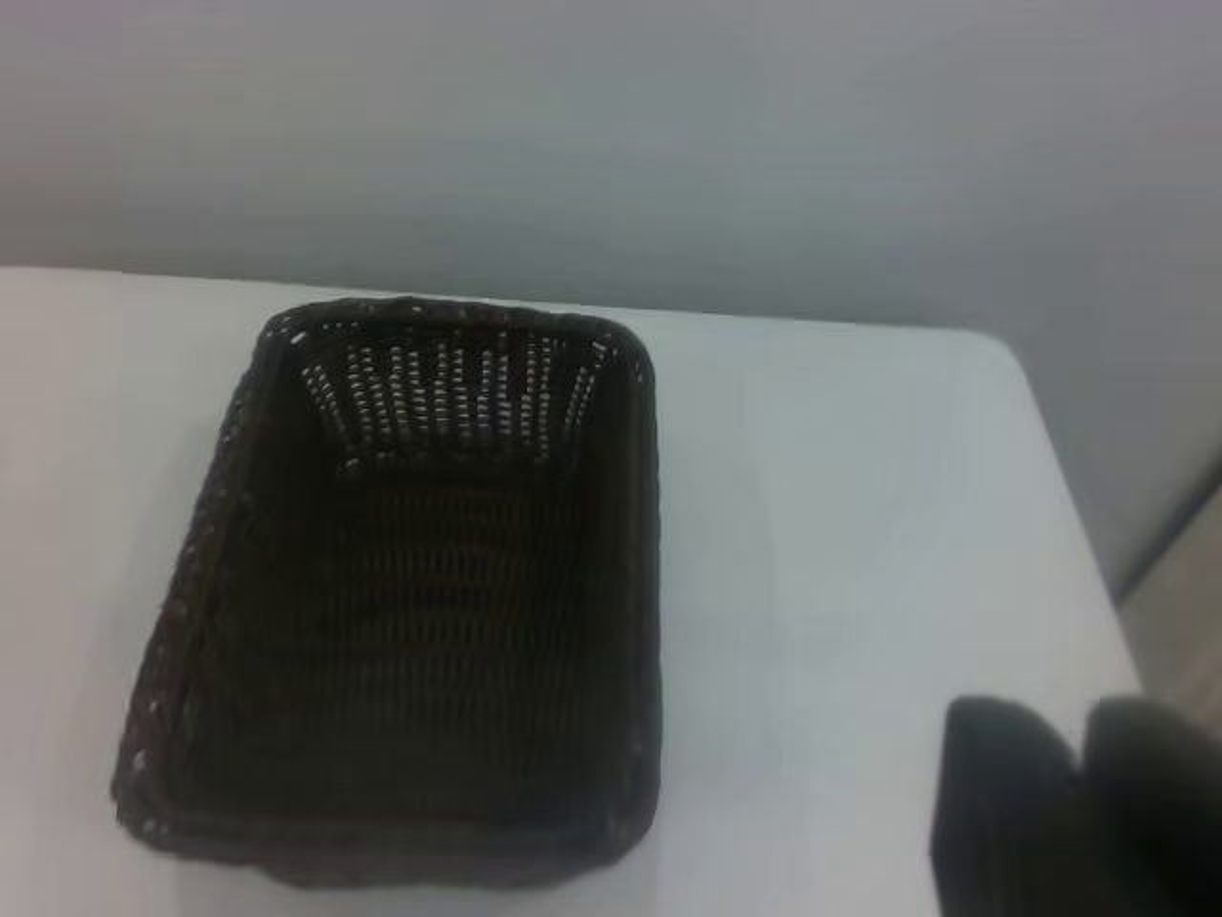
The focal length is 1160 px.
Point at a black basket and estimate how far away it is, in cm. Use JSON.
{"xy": [401, 686], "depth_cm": 54.1}
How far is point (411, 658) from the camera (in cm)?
55.2
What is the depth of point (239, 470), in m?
0.524
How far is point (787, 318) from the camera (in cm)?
85.2
